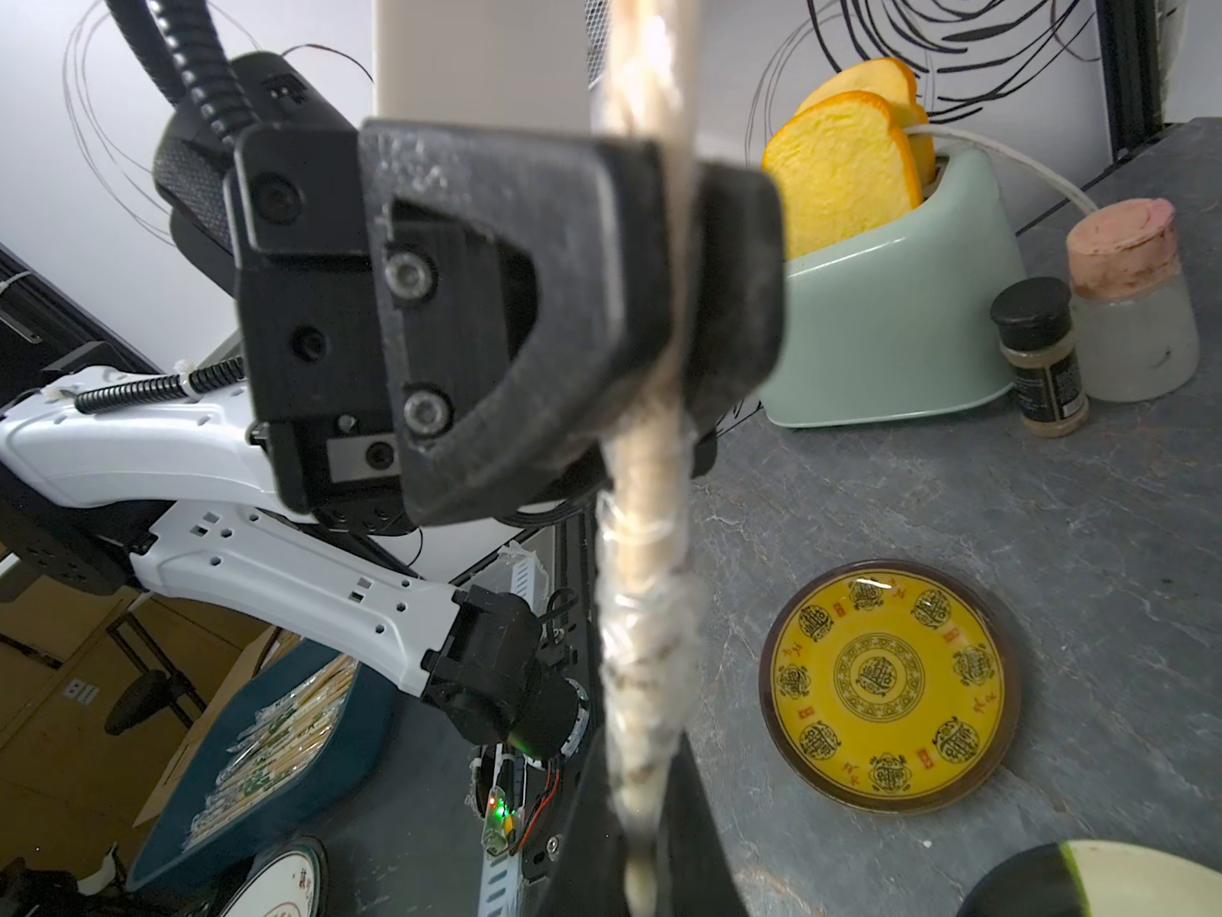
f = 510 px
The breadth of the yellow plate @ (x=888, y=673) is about 14.5 centimeters.
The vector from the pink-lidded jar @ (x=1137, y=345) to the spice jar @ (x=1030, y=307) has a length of 7.8 centimeters.
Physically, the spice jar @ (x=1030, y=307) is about 10.8 centimeters in length.
